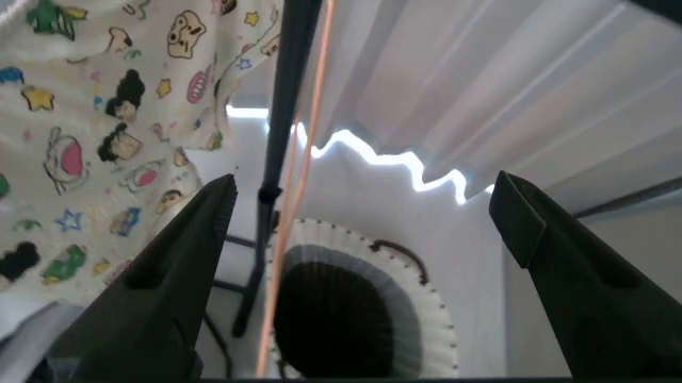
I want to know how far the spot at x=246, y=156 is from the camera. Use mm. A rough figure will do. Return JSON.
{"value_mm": 1192}
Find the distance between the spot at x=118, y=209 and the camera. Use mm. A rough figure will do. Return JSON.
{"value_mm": 404}
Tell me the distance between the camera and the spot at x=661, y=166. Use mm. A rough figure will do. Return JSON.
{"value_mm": 1004}
